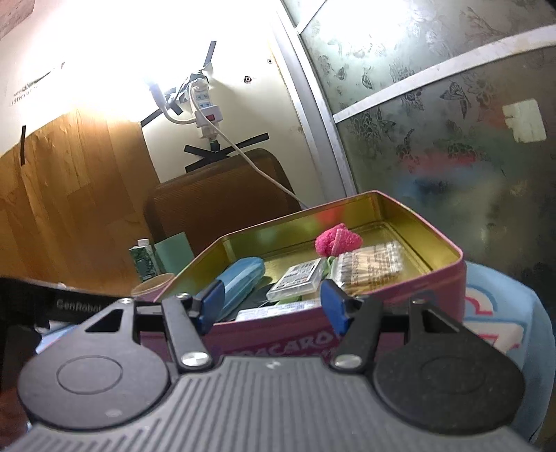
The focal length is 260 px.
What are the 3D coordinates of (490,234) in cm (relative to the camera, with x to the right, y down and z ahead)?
(35.1, 1.9, 30.3)

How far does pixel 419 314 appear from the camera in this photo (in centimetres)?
7.4

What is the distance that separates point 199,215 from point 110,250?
0.264 m

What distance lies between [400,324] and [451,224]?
0.414 meters

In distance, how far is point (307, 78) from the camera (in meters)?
0.626

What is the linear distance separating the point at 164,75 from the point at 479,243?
82.1 cm

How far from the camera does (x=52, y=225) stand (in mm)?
526

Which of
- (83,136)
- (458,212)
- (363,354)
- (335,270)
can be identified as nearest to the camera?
(363,354)

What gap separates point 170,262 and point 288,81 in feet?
1.844

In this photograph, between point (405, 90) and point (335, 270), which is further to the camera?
point (405, 90)

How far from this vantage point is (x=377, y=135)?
49.0 cm

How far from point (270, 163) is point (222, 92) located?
0.238m

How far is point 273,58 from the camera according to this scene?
25.47 inches

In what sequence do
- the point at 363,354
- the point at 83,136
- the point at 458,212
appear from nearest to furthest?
the point at 363,354
the point at 458,212
the point at 83,136

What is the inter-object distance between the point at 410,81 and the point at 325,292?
410mm

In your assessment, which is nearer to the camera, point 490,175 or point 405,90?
point 490,175

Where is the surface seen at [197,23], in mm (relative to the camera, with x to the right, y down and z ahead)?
(-220, -600, 584)

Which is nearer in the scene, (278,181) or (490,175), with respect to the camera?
(490,175)

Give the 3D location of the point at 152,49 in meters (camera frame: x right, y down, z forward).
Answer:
(-0.341, -0.498, 0.564)

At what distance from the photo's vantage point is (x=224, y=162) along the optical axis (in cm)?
62.5

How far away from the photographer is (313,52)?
21.82 inches

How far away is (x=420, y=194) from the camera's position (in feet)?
1.442

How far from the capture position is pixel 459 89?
0.858 feet
